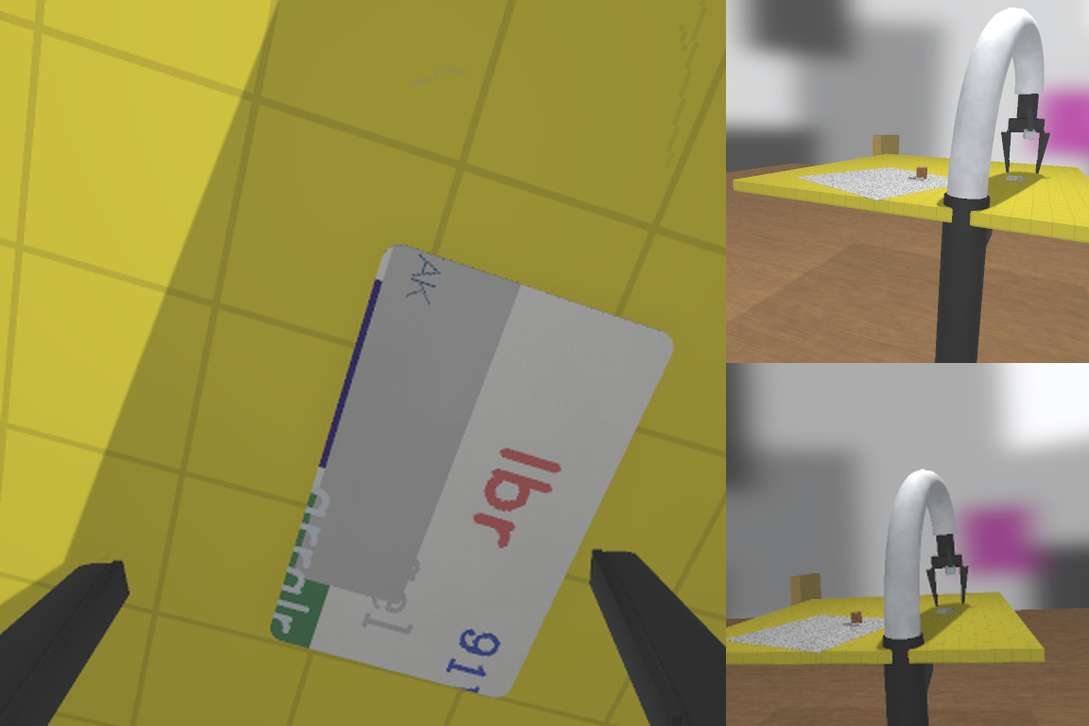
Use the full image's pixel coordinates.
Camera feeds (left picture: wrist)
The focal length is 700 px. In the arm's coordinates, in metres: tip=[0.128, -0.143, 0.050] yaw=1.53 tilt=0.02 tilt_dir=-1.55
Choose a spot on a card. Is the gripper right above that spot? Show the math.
Card: pixel (461, 471)
Going straight down, the gripper lands at: (364, 525)
Error right in the picture: about 0.019 m
Error up in the picture: about 0.012 m
Picture right, in the arm's axes = (cos(yaw), sin(yaw)) = (cos(1.53), sin(1.53)) = (0.041, 0.999)
Picture up, in the arm's axes = (-sin(yaw), cos(yaw)) = (-0.999, 0.041)
Move = error right * picture right + error up * picture up = 0.019 * (0.041, 0.999) + 0.012 * (-0.999, 0.041) = (-0.011, 0.019) m
Target = tip + move = (0.128, -0.143) + (-0.011, 0.019) = (0.117, -0.124) m
Length of the move = sqrt((-0.011)^2 + 0.019^2) = 0.022 m
Lined up (within 0.02 m)? 0.022 >= 0.02, so no
